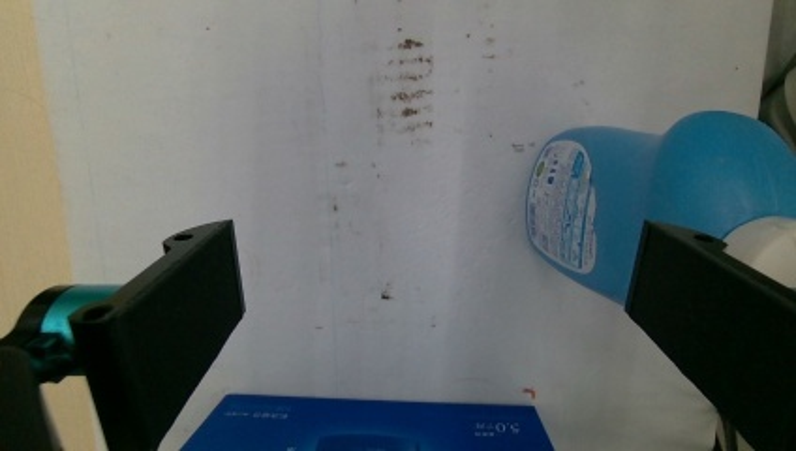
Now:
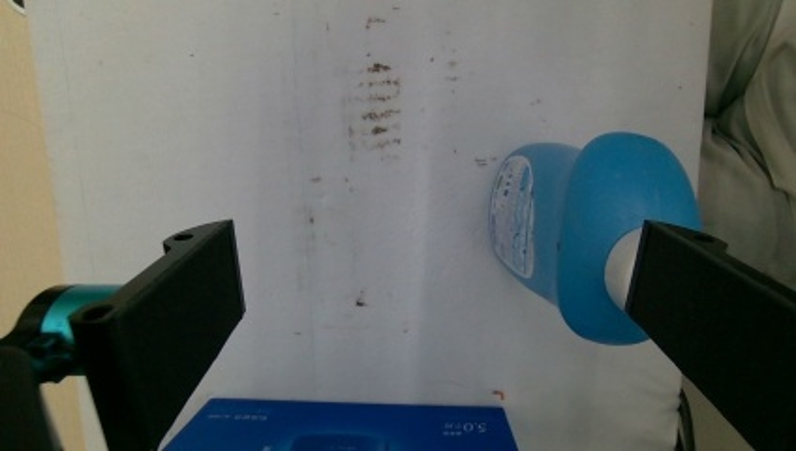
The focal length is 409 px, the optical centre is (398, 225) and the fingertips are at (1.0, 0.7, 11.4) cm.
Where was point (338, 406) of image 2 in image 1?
[362, 404]
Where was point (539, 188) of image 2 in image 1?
[601, 175]
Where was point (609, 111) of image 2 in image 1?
[658, 93]
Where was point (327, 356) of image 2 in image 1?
[350, 351]
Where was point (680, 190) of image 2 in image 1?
[795, 177]
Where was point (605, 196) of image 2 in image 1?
[705, 183]
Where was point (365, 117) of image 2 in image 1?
[394, 97]
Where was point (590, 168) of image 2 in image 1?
[683, 151]
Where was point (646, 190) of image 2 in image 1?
[757, 178]
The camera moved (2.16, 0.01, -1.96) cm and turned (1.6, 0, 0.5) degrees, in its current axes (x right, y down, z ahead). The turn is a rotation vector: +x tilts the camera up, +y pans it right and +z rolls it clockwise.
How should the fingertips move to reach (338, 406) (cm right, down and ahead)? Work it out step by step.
Match in image 1: (362, 404)
Lens distortion: small
Corrected for the turn = (362, 404) rotated by (-1.6, 0, -0.5) degrees = (363, 418)
Disparity in x = 363 - 338 = 25 px
Pixels from centre = 363 - 398 = -35 px
Depth = (focal length * move right - pixels from centre * move ahead) / disparity = (409 * 2.16 - (-35) * (-1.96)) / 25 = (883.44 - 68.6) / 25 = 814.84 / 25 = 32.6 cm
Right of the camera = (x - centre x) * depth / focal length = (338 - 398) * 32.6 / 409 = -4.8 cm
Down from the camera = (y - centre y) * depth / focal length = (406 - 225) * 32.6 / 409 = 14.4 cm
From the fingertips = (right, down, depth) - fingertips = (-4.8, 14.4, 32.6) - (1.0, 0.7, 11.4) = (-5.8, 13.7, 21.2) cm
Between the fingers? no
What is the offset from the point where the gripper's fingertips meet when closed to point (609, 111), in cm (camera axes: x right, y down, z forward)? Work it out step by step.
Match in image 1: (658, 93)
Lens distortion: small
Corrected for the turn = (658, 93) rotated by (-1.6, 0, -0.5) degrees = (655, 103)
Disparity in x = 655 - 609 = 46 px
Pixels from centre = 655 - 398 = 257 px
Depth = (focal length * move right - pixels from centre * move ahead) / disparity = (409 * 2.16 - 257 * (-1.96)) / 46 = (883.44 - (-503.72)) / 46 = 1387.16 / 46 = 30.2 cm
Right of the camera = (x - centre x) * depth / focal length = (609 - 398) * 30.2 / 409 = 15.6 cm
Down from the camera = (y - centre y) * depth / focal length = (111 - 225) * 30.2 / 409 = -8.4 cm
From the fingertips = (right, down, depth) - fingertips = (15.6, -8.4, 30.2) - (1.0, 0.7, 11.4) = (14.6, -9.1, 18.8) cm
Between the fingers? no
